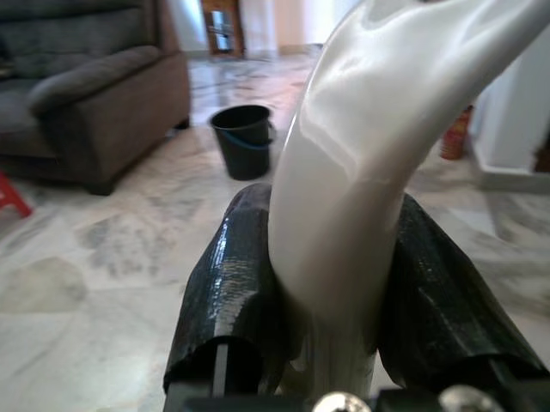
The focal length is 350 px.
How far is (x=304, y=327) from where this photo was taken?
0.063m

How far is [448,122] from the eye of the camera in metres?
0.082

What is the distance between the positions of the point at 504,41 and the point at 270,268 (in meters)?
0.062

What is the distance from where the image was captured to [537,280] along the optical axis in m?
0.941

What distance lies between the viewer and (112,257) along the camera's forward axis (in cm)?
123.7

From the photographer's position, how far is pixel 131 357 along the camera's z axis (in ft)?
3.021

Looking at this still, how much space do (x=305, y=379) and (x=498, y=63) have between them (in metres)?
0.076

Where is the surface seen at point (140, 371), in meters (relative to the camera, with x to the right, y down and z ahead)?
(-0.344, 0.438, 0.892)

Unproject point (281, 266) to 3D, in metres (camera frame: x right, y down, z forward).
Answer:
(0.001, 0.012, 0.064)

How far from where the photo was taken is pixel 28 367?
3.056 ft

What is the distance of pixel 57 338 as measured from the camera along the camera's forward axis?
3.236 ft

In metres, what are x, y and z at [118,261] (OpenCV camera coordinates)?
(-0.546, 0.212, 1.216)

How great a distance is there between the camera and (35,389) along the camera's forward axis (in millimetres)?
888

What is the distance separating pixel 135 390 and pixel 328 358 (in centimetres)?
97.3

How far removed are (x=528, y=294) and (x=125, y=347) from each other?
1082mm

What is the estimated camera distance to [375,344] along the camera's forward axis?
0.070 m

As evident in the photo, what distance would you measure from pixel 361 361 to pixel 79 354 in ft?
3.602

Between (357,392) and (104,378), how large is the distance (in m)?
1.017
